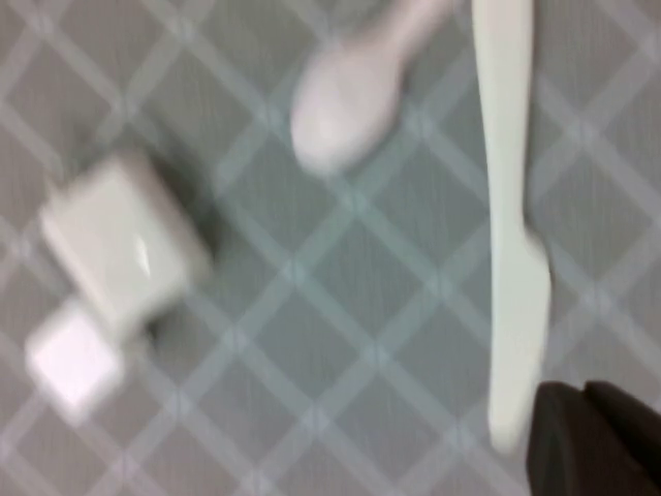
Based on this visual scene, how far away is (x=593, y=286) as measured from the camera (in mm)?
254

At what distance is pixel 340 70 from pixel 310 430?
0.508 feet

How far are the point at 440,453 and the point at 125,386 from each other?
0.143 m

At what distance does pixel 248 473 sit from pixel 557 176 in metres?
0.184

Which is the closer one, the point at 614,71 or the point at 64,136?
the point at 614,71

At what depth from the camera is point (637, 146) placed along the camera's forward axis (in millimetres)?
246

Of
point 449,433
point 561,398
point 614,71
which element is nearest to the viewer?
point 561,398

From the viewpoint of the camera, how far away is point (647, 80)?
0.796ft

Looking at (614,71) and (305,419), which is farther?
(305,419)

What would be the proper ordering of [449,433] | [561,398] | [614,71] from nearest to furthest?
[561,398]
[614,71]
[449,433]

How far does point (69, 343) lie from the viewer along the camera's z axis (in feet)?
0.843

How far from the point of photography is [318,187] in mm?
263

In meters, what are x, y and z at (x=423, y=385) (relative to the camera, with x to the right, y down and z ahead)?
(0.042, 0.052, 0.266)

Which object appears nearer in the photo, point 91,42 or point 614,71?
point 614,71

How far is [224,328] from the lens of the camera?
0.275 metres

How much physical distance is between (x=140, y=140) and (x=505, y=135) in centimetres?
15.4

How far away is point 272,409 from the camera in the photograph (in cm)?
27.6

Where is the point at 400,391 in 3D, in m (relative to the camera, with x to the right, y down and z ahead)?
(0.032, 0.055, 0.268)

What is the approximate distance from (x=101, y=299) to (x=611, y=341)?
20.5cm

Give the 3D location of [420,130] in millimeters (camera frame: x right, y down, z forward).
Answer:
(39, -55, 256)

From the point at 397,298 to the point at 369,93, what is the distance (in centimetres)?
8.6

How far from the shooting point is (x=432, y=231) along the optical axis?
26.0cm

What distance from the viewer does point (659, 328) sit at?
252mm
